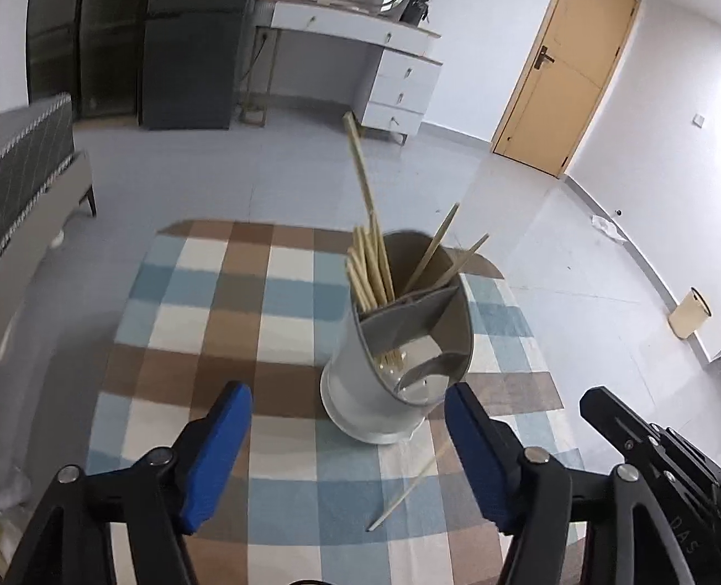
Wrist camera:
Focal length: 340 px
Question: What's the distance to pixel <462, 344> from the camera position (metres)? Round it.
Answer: 0.29 m.

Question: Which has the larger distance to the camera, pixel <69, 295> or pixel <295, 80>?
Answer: Pixel <295, 80>.

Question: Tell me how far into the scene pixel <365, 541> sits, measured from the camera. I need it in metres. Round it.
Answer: 0.25 m.

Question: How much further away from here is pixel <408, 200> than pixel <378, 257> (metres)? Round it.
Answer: 1.18 m.

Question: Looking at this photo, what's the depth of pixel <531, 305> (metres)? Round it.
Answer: 1.17 m.

